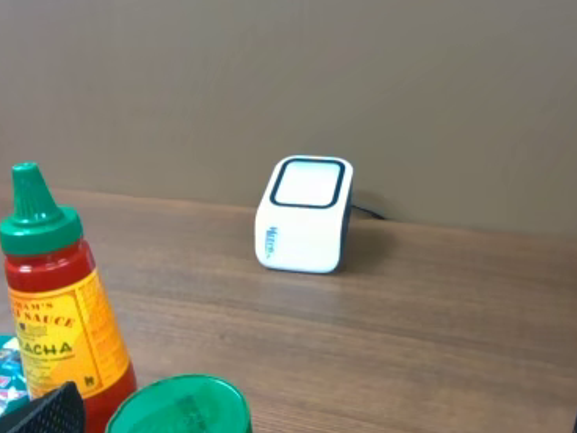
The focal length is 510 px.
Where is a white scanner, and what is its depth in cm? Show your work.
Pixel: (300, 223)
Opposite edges: (258, 208), (349, 217)
Size in pixels = sqrt((349 - 258)^2 + (217 - 208)^2) = 91 px
True size: about 9.4 cm
Distance from the camera = focal length * true size / size in pixels = 510 * 9.4 / 91 = 52.7 cm
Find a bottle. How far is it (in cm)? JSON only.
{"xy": [74, 349], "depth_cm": 28.4}
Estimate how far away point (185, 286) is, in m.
0.51
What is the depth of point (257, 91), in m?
0.62
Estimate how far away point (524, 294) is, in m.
0.49
